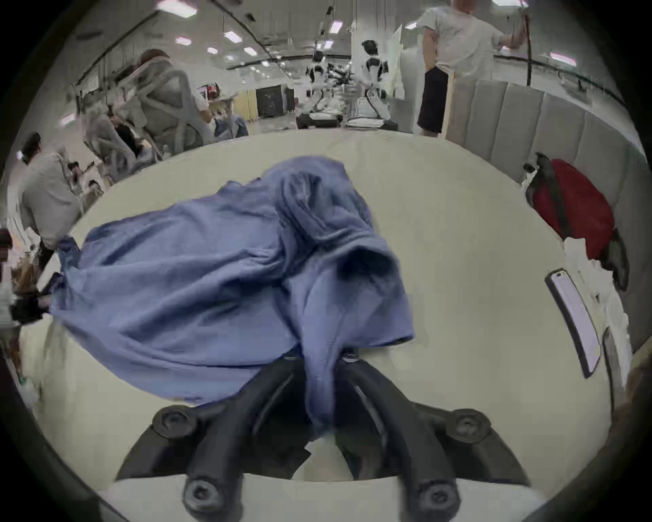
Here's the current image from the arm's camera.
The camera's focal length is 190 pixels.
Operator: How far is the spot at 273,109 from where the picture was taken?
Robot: Around 4636 millimeters.
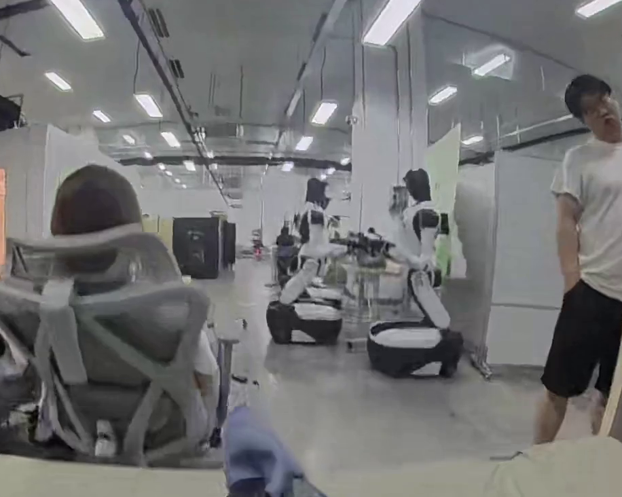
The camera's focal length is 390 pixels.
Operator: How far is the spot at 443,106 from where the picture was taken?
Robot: Around 6134 millimeters.
